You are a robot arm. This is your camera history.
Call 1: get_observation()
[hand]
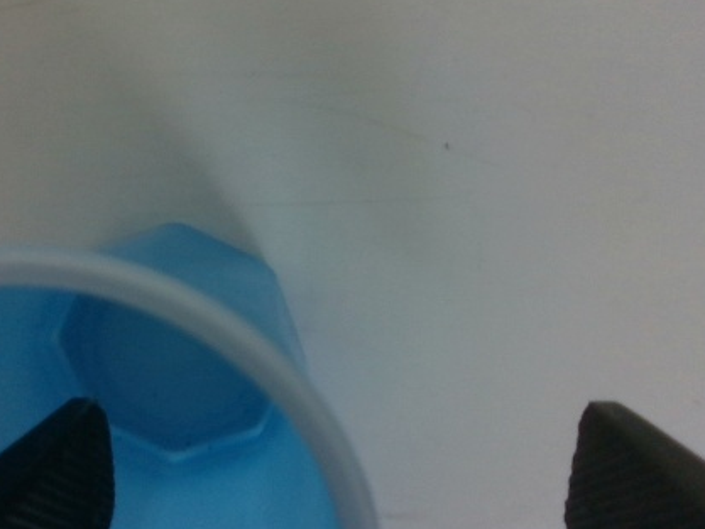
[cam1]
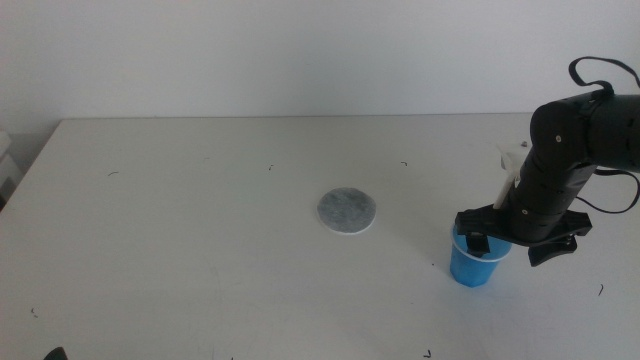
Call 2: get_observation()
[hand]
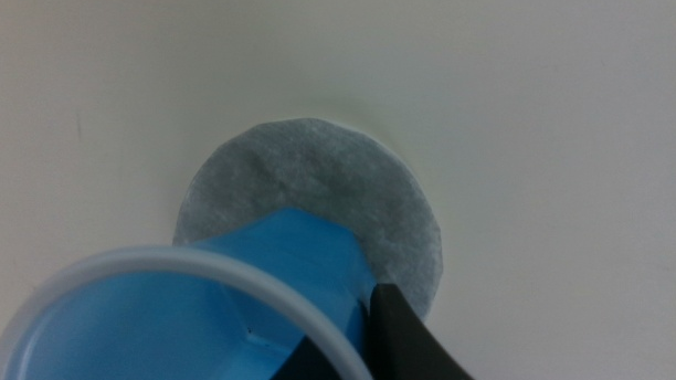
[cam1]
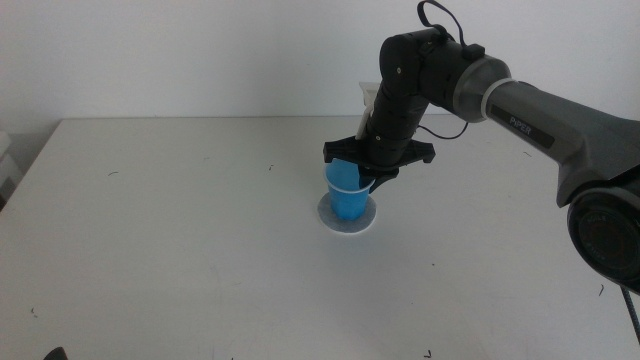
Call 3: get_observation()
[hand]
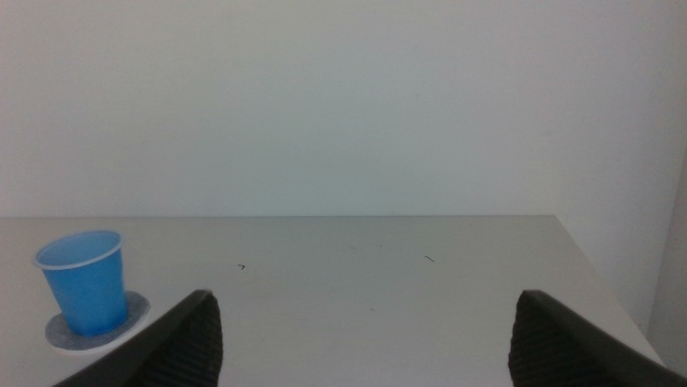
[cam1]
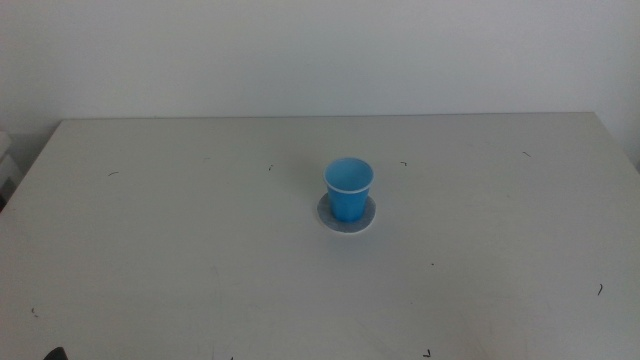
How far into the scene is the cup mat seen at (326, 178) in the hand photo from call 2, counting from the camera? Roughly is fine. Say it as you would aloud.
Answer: One hundred fifty-four millimetres.
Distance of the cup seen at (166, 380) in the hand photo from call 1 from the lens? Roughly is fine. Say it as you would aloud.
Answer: One hundred forty-seven millimetres.
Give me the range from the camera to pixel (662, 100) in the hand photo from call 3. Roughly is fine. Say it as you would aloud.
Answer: Five hundred sixty-three millimetres.
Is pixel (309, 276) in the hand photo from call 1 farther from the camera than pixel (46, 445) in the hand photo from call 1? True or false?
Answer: True.
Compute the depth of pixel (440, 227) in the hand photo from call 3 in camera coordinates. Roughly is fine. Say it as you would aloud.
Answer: Six hundred twelve millimetres.
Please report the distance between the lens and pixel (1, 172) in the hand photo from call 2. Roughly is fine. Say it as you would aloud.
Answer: One hundred seventy-seven millimetres.
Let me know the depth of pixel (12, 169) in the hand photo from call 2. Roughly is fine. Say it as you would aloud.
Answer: One hundred seventy-six millimetres.
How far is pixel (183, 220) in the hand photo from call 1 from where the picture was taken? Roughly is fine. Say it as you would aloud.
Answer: One hundred forty-two millimetres.
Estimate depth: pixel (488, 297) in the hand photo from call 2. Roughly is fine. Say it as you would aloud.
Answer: One hundred fifty-five millimetres.
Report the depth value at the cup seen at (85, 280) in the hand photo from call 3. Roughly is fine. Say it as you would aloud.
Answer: Four hundred two millimetres.
